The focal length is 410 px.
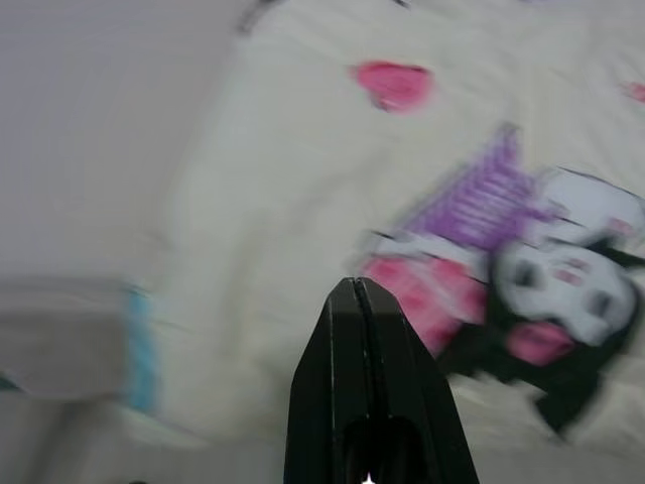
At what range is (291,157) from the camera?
0.267 meters

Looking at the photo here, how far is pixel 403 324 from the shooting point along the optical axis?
0.271 feet

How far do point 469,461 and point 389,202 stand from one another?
0.666 ft

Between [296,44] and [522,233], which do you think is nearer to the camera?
[522,233]

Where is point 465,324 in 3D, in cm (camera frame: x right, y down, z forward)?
(8.5, 5.2, 24.0)

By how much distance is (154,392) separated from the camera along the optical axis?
0.240 meters

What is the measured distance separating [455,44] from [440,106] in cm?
8.3

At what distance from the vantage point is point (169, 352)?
0.780 ft

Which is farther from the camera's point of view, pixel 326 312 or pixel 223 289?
pixel 223 289

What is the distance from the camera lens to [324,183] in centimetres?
26.0

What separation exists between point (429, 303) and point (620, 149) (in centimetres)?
17.8

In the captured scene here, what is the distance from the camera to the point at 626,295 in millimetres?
244

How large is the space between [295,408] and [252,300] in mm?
171

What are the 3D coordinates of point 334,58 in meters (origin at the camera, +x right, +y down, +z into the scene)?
(0.010, -0.140, 0.322)

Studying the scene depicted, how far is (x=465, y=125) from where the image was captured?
0.285m

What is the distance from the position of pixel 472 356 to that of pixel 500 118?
6.56 inches

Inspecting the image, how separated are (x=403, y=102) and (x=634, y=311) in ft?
0.655

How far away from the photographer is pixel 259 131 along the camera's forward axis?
278mm

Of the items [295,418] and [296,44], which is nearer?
[295,418]

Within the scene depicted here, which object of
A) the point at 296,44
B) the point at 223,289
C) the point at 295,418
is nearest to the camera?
the point at 295,418

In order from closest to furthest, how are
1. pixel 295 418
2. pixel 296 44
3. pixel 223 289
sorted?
1. pixel 295 418
2. pixel 223 289
3. pixel 296 44

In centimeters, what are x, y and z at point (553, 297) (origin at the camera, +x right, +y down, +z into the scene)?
(14.0, 3.7, 24.3)

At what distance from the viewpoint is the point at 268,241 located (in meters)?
0.245
